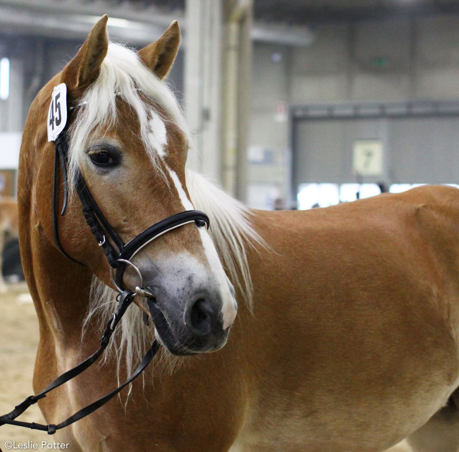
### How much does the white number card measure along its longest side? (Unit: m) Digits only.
0.10

